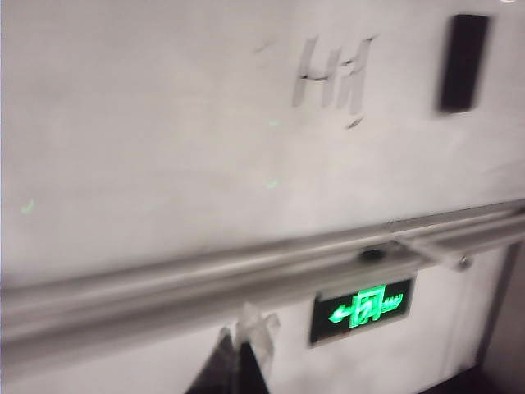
### how much do we shift the wrist sideways to center the fingers on the writing
1. left: 3in
2. right: 3in
2. right: 3in

### need to line the fingers up with the whiteboard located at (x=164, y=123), which way, left or right?
1. left
2. right
1. left

### Measure the sideways offset of the tray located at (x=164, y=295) from the jaws.
1. left: 4in
2. right: 4in
1. left: 4in

